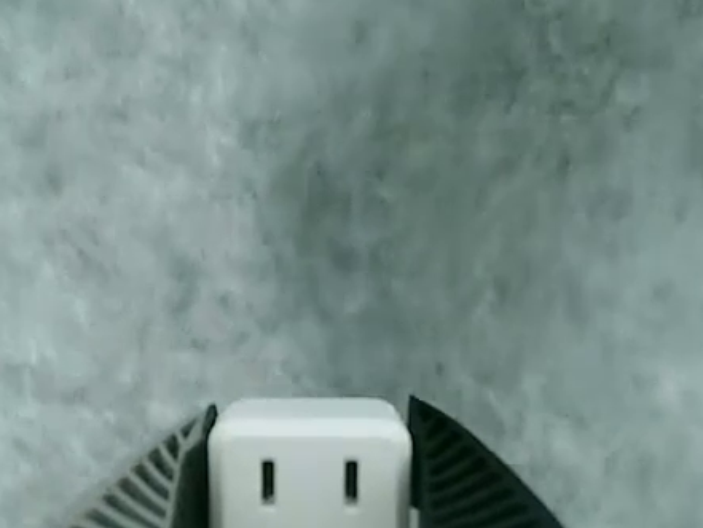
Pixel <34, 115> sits 12.9 cm from the camera.
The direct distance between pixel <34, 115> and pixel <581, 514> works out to 14.8 cm.
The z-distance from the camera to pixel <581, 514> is 17.3 cm.
